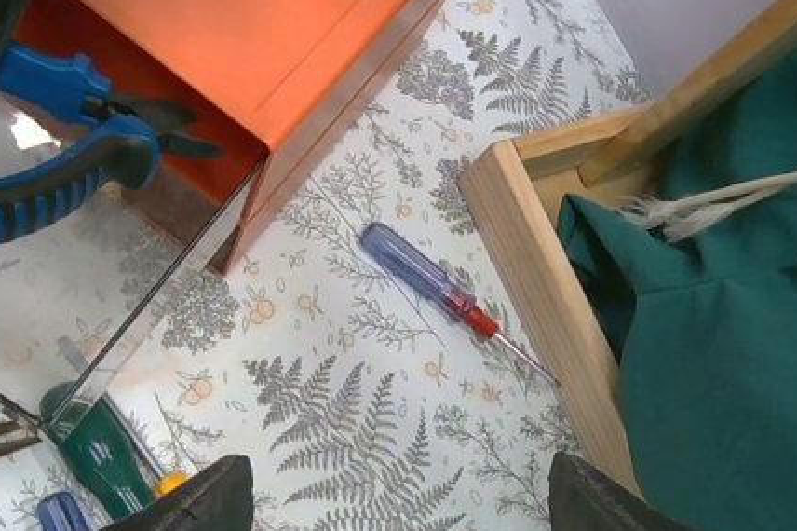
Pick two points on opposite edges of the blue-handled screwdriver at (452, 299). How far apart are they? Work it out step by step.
Physical size ≈ 16.0 cm
Edges: (364, 229), (558, 383)
Size in the image = √((558 − 364)² + (383 − 229)²) = 248 px
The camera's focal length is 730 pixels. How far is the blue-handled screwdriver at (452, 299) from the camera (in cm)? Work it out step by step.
Distance from the camera = focal length × physical size / size in the image = 730 × 16.0 / 248 = 47.1 cm
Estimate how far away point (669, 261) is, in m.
0.409
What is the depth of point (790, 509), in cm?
28.3
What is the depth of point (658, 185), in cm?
49.0
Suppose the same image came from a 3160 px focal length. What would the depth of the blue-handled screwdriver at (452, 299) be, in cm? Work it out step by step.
Distance from the camera = focal length × physical size / size in the image = 3160 × 16.0 / 248 = 203.9 cm
